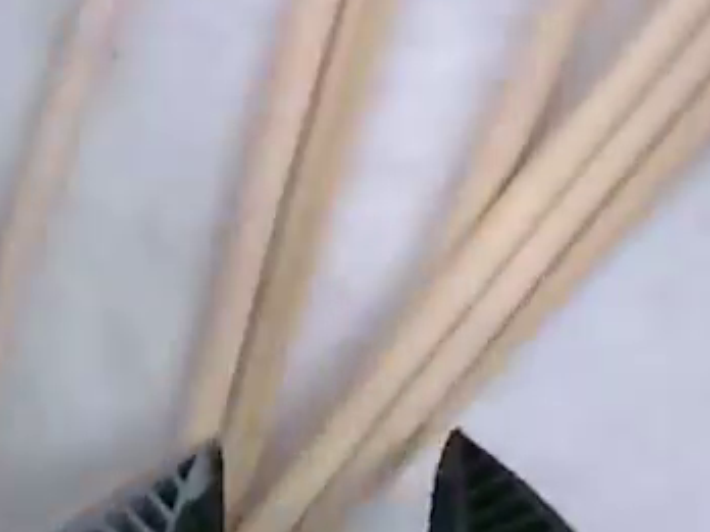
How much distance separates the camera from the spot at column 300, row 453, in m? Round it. 0.15
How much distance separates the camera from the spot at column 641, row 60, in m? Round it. 0.13
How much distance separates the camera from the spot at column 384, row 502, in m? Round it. 0.15
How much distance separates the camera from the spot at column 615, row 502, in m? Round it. 0.16
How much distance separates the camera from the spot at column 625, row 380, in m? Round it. 0.15
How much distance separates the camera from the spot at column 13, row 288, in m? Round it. 0.14
